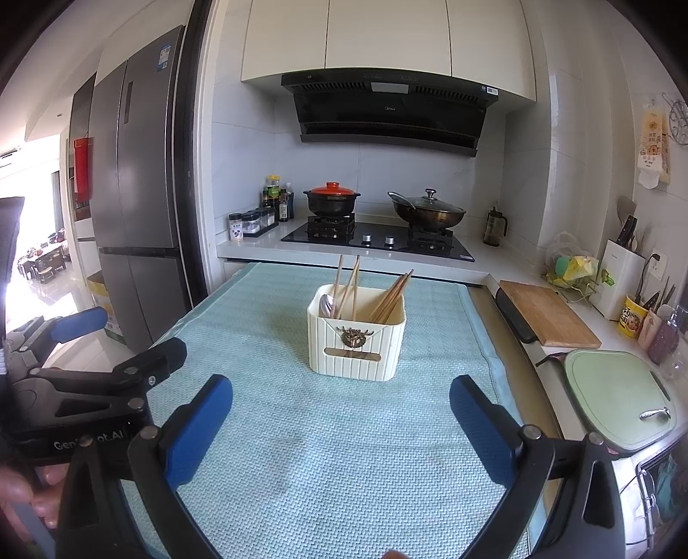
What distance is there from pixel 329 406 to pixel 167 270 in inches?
40.01

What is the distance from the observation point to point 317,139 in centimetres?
116.5

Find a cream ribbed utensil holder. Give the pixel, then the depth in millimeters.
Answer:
(356, 344), 428 millimeters

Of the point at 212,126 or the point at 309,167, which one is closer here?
the point at 212,126

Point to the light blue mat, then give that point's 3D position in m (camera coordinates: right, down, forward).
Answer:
(323, 452), at (-0.024, 0.221, 0.331)

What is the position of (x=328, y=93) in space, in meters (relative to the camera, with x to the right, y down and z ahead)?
(-0.051, -0.921, 0.928)

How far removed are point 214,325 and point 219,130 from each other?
76.8 cm

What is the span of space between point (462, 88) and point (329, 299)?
97.6cm

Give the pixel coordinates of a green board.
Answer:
[615, 396]

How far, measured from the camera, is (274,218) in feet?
4.099

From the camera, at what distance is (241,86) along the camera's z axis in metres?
0.826

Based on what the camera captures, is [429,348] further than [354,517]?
Yes

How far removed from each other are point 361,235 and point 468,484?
986 mm

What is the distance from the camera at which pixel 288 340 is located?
0.562 m

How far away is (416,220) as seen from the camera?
994 millimetres

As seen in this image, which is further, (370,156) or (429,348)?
(370,156)

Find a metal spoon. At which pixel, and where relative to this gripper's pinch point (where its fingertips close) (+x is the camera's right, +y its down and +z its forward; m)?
(329,304), offset (-0.021, -0.023, 0.387)

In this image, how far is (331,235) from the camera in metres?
1.102

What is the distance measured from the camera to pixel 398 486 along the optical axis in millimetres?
281

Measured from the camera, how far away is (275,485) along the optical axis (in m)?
0.276

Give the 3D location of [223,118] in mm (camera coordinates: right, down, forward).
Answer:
(-465, -716, 804)
